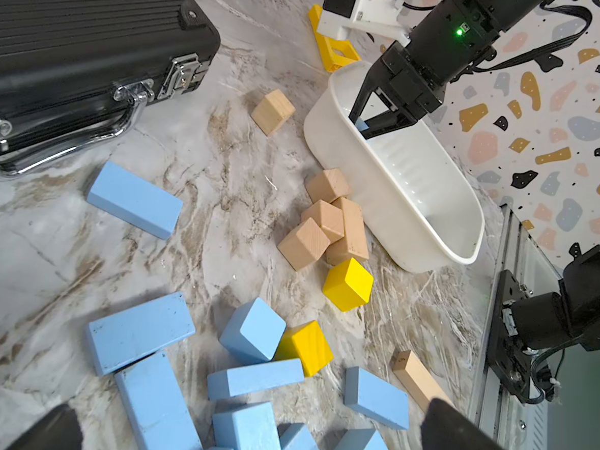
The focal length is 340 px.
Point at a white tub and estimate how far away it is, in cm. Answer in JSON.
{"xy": [427, 194], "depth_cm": 48.0}
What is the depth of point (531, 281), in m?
0.610
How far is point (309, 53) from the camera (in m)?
0.510
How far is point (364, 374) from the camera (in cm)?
28.8
